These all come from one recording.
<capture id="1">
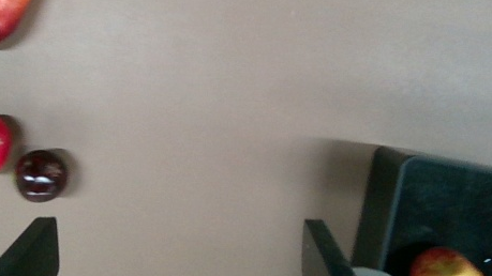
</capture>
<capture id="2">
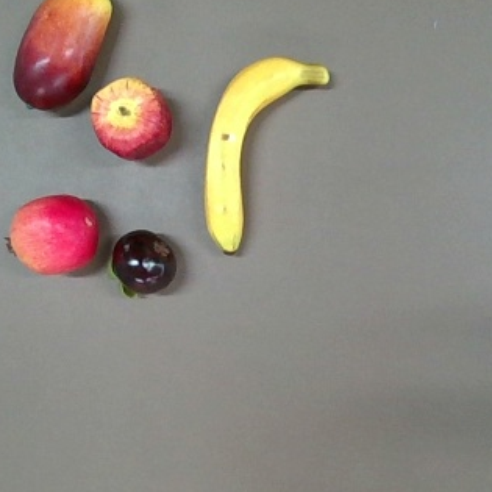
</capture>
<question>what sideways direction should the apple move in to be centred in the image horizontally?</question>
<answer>right</answer>
